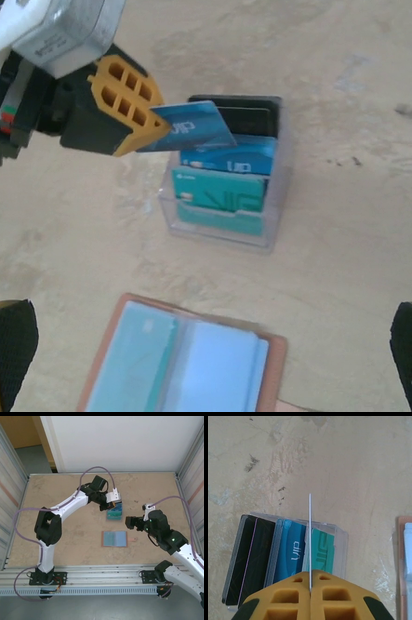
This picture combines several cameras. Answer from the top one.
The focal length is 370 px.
What is the fingertip distance to the thin blue plastic card seen at (192, 126)? approx 17.0 centimeters
